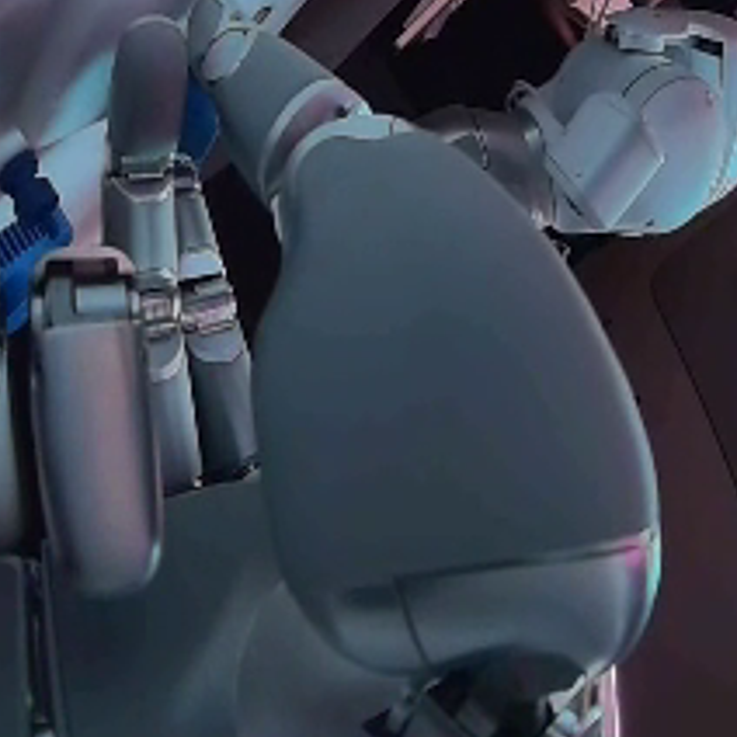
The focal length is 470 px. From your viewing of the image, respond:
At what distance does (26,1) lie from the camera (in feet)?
0.196

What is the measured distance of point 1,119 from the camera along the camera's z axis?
3.23 inches

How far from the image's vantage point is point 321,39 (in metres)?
0.333

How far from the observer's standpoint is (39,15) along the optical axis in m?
0.066

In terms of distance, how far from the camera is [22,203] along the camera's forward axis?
105mm
